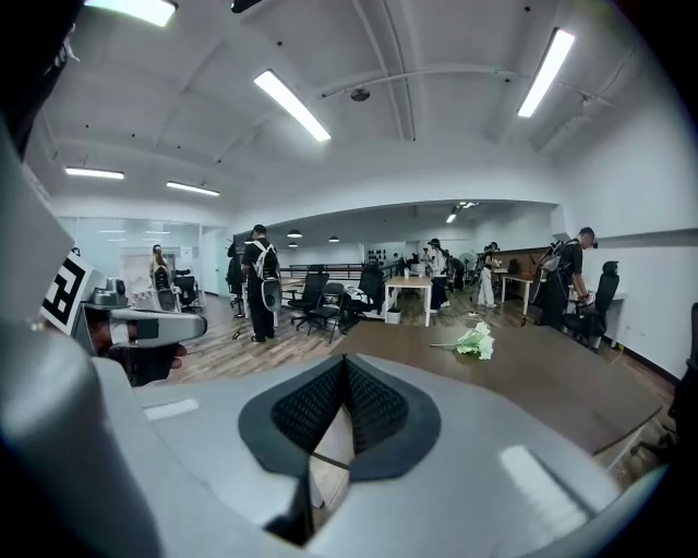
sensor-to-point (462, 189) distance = 218 cm.
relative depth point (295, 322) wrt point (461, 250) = -138 cm.
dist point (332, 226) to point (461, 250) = 403 cm.
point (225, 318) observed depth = 301 cm.
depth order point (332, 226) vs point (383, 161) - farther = Point (332, 226).
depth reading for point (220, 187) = 382 cm.
